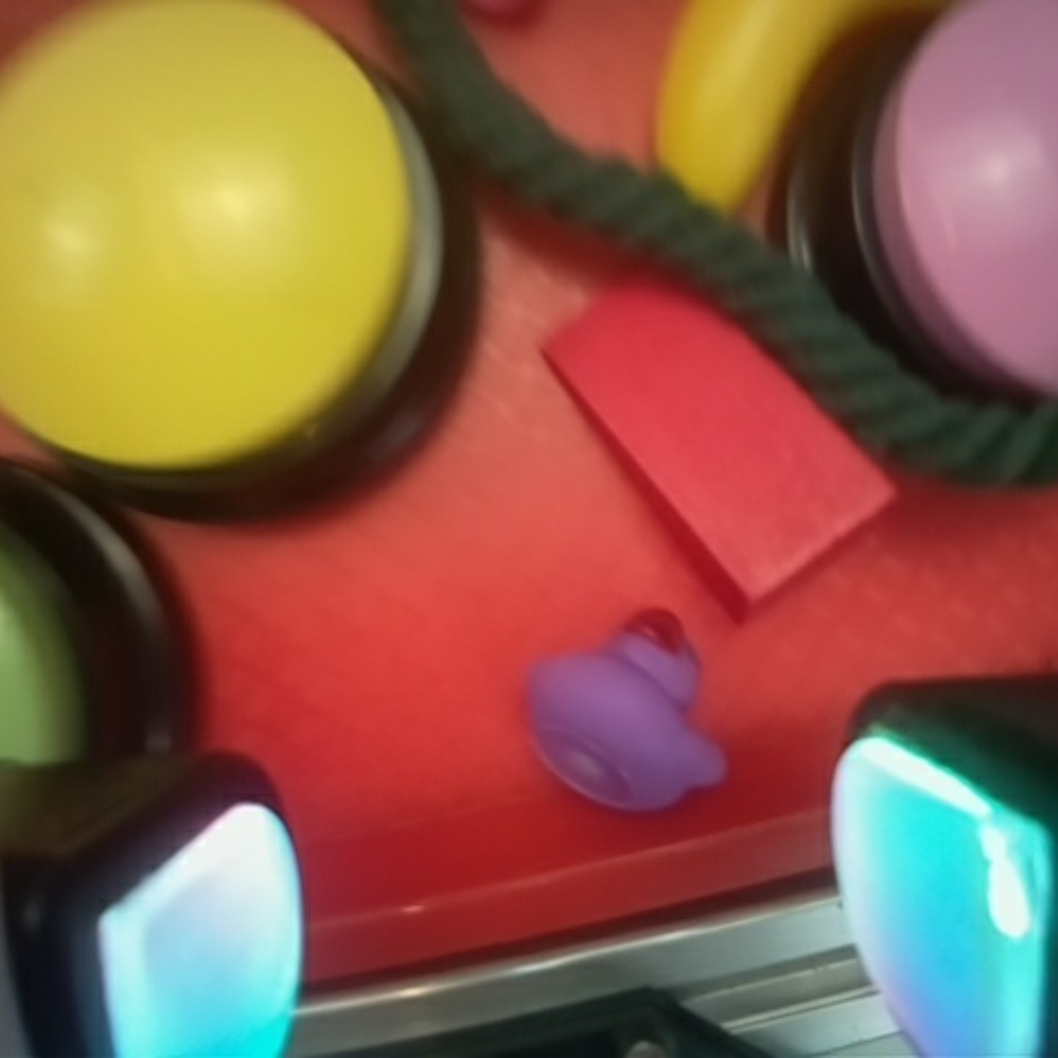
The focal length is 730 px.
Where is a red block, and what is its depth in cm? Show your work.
Location: (754, 479)
Edges: (609, 293), (818, 558)
Size in the image = √((818 − 609)² + (558 − 293)²) = 337 px
Real size ≈ 5.9 cm
Depth = focal length × real size / size in the image = 730 × 5.9 / 337 = 12.8 cm
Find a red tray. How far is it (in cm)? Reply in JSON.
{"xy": [373, 629], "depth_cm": 13.1}
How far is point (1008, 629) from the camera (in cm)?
13.7
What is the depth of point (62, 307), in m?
0.094
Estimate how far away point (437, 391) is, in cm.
12.1
